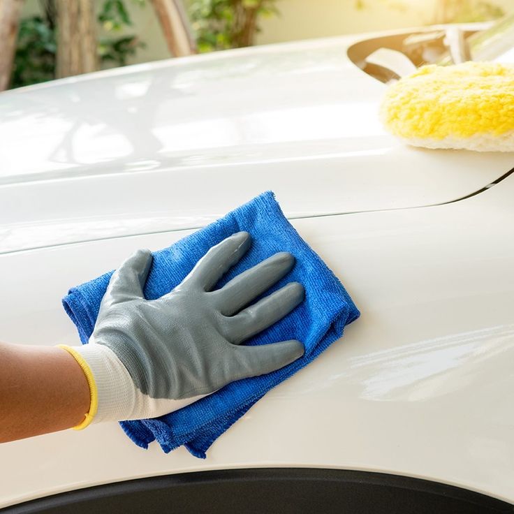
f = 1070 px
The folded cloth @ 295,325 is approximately 170 mm in width.
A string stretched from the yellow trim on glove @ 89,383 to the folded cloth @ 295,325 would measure 203 mm.
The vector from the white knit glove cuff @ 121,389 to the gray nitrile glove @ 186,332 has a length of 81 mm.
